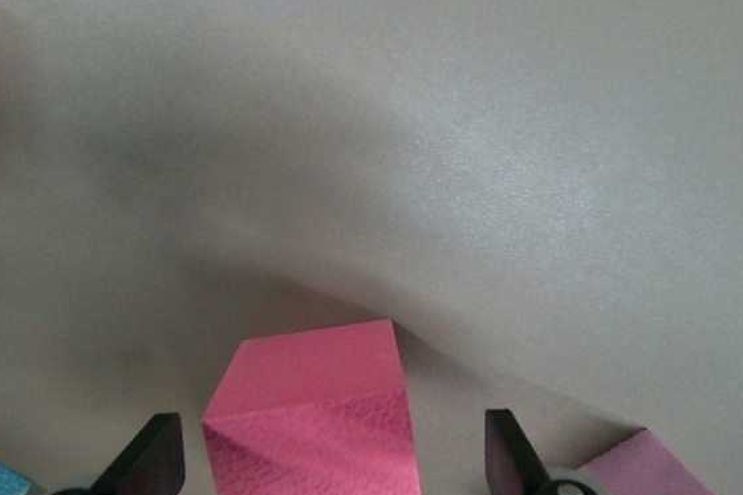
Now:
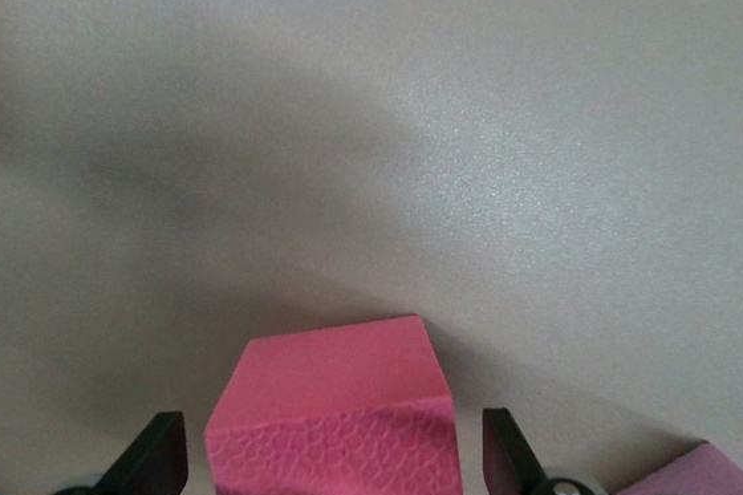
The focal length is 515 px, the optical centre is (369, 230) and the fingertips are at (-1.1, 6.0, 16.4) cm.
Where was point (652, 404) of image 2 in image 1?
[597, 395]
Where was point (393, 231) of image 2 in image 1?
[380, 228]
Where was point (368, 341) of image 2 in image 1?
[343, 341]
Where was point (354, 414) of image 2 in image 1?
[325, 405]
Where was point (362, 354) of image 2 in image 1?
[338, 353]
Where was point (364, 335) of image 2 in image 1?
[341, 335]
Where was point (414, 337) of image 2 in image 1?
[383, 339]
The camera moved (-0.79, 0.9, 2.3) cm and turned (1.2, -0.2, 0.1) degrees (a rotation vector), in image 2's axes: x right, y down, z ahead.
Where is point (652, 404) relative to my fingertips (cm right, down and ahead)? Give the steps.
Same point in image 1: (597, 395)
Lens distortion: small
Corrected for the turn = (597, 395) rotated by (-1.2, 0.2, -0.1) degrees = (601, 407)
Disparity in x = 601 − 652 = -51 px
Pixels from centre = 601 − 369 = 232 px
Depth = (focal length × move right − pixels from centre × move ahead) ÷ disparity = (515 × (-0.79) − 232 × 2.3) ÷ (-51) = (-406.85 − 533.6) ÷ (-51) = -940.45 ÷ (-51) = 18.4 cm
Right of the camera = (x − centre x) × depth ÷ focal length = (652 − 369) × 18.4 ÷ 515 = 10.1 cm
Down from the camera = (y − centre y) × depth ÷ focal length = (404 − 230) × 18.4 ÷ 515 = 6.2 cm
From the fingertips = (right, down, depth) − fingertips = (10.1, 6.2, 18.4) − (-1.1, 6.0, 16.4) = (11.2, 0.2, 2.0) cm
Between the fingers? no
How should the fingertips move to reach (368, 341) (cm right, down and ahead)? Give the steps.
Same point in image 1: (343, 341)
Lens distortion: small
Corrected for the turn = (343, 341) rotated by (-1.2, 0.2, -0.1) degrees = (345, 352)
Disparity in x = 345 − 368 = -23 px
Pixels from centre = 345 − 369 = -24 px
Depth = (focal length × move right − pixels from centre × move ahead) ÷ disparity = (515 × (-0.79) − (-24) × 2.3) ÷ (-23) = (-406.85 − (-55.2)) ÷ (-23) = -351.65 ÷ (-23) = 15.3 cm
Right of the camera = (x − centre x) × depth ÷ focal length = (368 − 369) × 15.3 ÷ 515 = 0.0 cm
Down from the camera = (y − centre y) × depth ÷ focal length = (341 − 230) × 15.3 ÷ 515 = 3.3 cm
From the fingertips = (right, down, depth) − fingertips = (0.0, 3.3, 15.3) − (-1.1, 6.0, 16.4) = (1.1, -2.7, -1.1) cm
Between the fingers? no
